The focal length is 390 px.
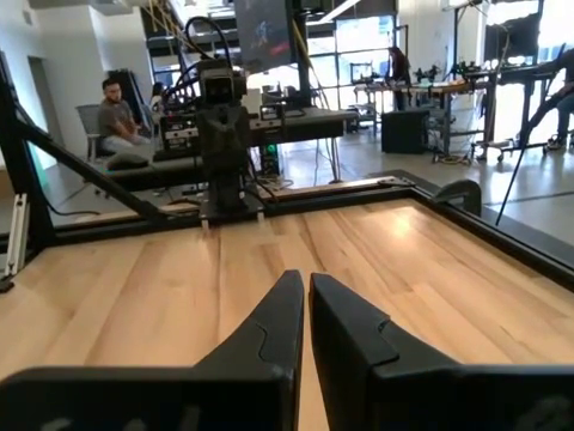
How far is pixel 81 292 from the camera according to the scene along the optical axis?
0.53m

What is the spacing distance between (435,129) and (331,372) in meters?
5.13

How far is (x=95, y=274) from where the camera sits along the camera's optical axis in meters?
0.58

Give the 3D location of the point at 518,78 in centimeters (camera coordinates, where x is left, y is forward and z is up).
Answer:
(-243.7, 414.3, 144.4)

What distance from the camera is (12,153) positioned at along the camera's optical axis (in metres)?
0.64

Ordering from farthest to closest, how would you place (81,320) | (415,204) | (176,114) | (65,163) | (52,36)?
1. (52,36)
2. (415,204)
3. (65,163)
4. (176,114)
5. (81,320)

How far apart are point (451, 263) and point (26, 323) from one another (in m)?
0.55

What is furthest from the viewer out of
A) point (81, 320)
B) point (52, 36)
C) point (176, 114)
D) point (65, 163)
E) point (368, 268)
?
point (52, 36)

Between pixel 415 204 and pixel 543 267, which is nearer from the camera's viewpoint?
pixel 543 267

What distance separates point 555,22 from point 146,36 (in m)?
4.65

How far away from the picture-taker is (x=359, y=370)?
0.06 metres

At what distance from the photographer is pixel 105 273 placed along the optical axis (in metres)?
0.58

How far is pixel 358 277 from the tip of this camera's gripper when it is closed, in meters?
0.41

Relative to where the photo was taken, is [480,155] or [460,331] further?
[480,155]

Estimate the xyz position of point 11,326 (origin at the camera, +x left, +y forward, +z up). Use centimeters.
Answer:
(34.0, 46.0, -13.6)

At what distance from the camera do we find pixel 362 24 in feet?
16.27

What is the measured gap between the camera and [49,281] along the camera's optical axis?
0.57 metres

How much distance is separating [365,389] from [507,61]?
5.03 meters

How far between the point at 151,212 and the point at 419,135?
4560mm

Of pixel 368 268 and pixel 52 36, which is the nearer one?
pixel 368 268

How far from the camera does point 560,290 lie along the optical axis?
440mm

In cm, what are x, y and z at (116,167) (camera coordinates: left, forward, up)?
(46.4, 103.6, 13.2)

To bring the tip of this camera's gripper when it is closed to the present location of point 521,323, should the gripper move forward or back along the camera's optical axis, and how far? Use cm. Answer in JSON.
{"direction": "forward", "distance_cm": 28.2}

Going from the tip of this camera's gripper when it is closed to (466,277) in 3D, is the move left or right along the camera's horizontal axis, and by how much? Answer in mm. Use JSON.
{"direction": "right", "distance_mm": 216}

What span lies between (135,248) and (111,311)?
8.15 inches

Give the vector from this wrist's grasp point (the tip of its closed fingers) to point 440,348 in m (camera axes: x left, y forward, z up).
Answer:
(-0.137, 0.257, -0.106)

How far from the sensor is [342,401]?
7.4 cm
